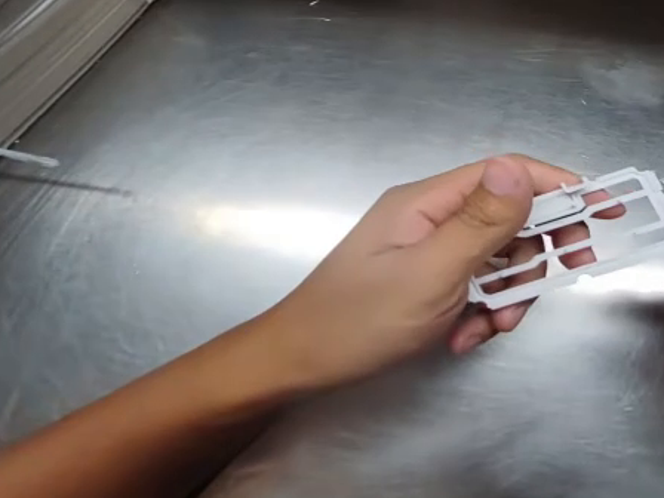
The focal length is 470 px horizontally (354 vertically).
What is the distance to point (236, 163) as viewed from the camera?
34.2 centimetres

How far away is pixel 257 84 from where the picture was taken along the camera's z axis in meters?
0.356

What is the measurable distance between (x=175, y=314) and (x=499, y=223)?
22.5 cm

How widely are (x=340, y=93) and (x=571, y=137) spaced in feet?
0.563

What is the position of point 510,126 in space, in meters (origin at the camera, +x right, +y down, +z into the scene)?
(0.113, -0.106, 0.296)

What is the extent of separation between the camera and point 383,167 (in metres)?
0.313

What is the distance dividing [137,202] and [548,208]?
0.269 metres

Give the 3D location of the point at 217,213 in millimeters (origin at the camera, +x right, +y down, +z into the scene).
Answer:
(-66, -32, 336)

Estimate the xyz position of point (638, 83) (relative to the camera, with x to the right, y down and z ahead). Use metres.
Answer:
(0.215, -0.154, 0.277)

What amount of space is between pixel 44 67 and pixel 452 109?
266 millimetres

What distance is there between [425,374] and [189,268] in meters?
0.155

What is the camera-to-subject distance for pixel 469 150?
11.79 inches

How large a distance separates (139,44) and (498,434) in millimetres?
422

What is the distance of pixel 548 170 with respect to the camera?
0.530 ft

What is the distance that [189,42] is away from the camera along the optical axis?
15.10 inches

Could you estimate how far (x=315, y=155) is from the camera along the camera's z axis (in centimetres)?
32.8

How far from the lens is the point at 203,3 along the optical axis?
0.393m

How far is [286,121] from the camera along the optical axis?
34.1 cm
